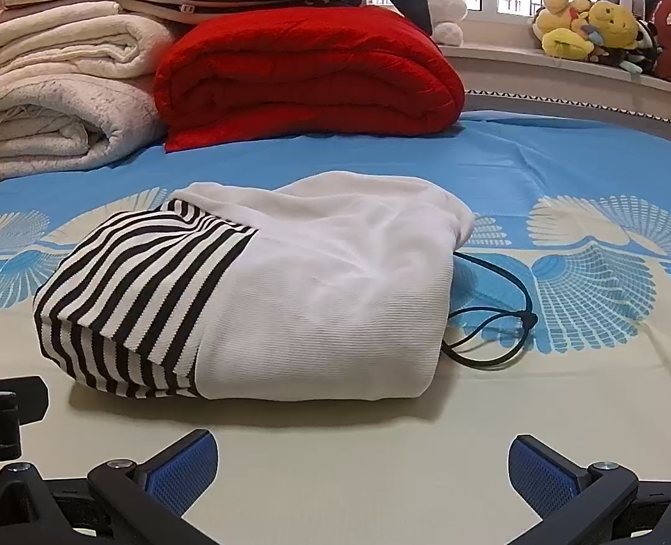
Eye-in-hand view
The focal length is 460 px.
Q1. Do you think pixel x=384, y=210 or pixel x=332, y=517 is closer to the camera?
A1. pixel x=332, y=517

Q2. Depth to pixel x=221, y=276, please. Give it in centimetres. Leave out the unit.
A2. 27.9

Q3. What is the depth value of pixel x=345, y=462 in centimetres? Leave out the unit.
A3. 24.1

Q4. How far from the camera would you say pixel x=162, y=366 is in centimetres? Leave out the unit.
A4. 25.4

Q5. What's the depth to pixel x=604, y=457 in centimetres? Leave out the unit.
A5. 22.5

Q6. distance from camera to pixel x=291, y=407 in centimetres? Leave out the unit.
A6. 27.9

Q7. How far is it from pixel x=332, y=517 over to pixel x=604, y=457 in centimetres? Leave out the unit.
A7. 16.2

